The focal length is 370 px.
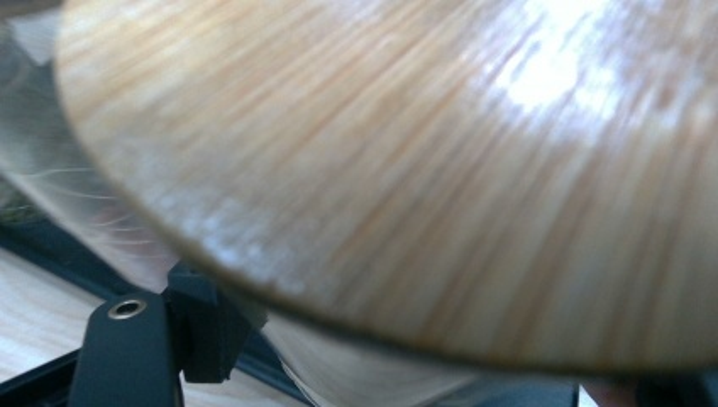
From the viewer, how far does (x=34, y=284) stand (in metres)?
0.192

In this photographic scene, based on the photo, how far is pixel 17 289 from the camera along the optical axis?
0.191m

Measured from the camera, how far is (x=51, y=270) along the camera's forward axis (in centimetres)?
19.7

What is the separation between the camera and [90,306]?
187 millimetres

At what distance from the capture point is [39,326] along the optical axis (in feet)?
0.593

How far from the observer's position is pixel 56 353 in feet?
0.571

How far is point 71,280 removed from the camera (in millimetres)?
194

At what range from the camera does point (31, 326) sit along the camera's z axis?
0.592ft

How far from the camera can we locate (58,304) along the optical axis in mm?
187
